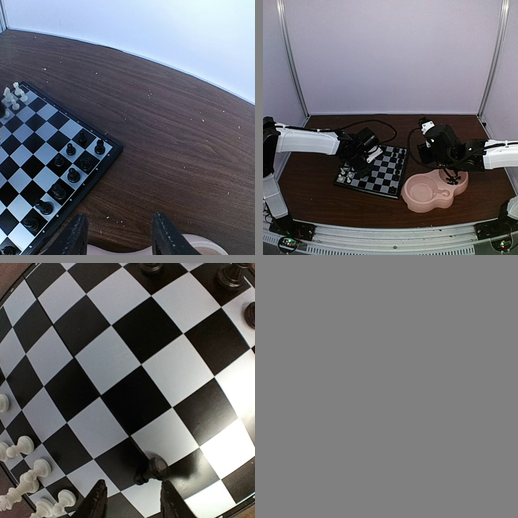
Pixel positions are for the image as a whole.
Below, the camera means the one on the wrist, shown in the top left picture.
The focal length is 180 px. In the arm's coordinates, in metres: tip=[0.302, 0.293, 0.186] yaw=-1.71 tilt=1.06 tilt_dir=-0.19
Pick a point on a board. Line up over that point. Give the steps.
Board: at (24, 154)
Going straight down, the gripper lands at: (109, 236)
Offset right in the image ≈ -0.146 m
Offset up in the image ≈ 0.118 m
Image right, in the arm's axes = (cos(yaw), sin(yaw)) = (cos(-1.71), sin(-1.71)) = (-0.139, -0.990)
Image up, in the arm's axes = (-sin(yaw), cos(yaw)) = (0.990, -0.139)
Move = offset right × image right + offset up × image up = -0.146 × (-0.139, -0.990) + 0.118 × (0.990, -0.139) = (0.137, 0.128) m
Goal = tip + move = (0.302, 0.293) + (0.137, 0.128) = (0.439, 0.421) m
Length of the move = √(0.137² + 0.128²) = 0.187 m
Lined up already (within 0.02 m)? 0.187 ≥ 0.02, so no
